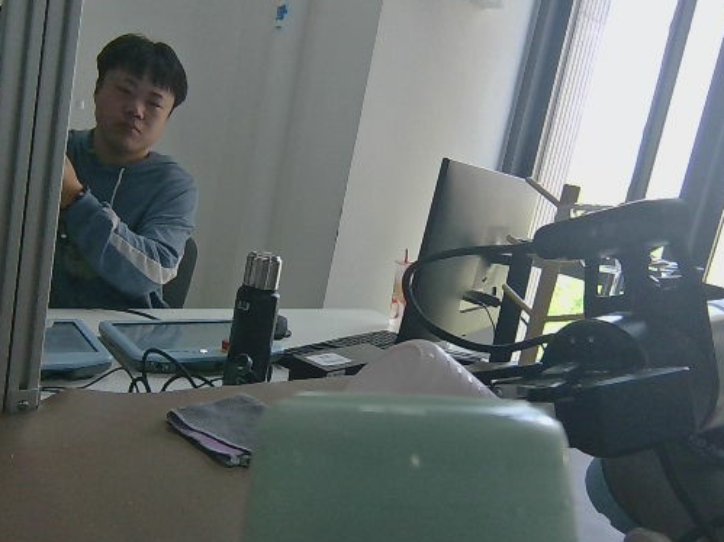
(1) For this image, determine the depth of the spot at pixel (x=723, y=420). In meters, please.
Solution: 0.391 m
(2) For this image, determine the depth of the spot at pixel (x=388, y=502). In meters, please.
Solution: 0.106 m
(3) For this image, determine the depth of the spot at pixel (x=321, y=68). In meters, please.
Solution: 2.722 m
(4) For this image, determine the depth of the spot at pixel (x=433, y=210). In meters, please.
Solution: 1.100 m
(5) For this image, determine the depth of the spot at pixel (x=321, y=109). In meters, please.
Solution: 2.723 m
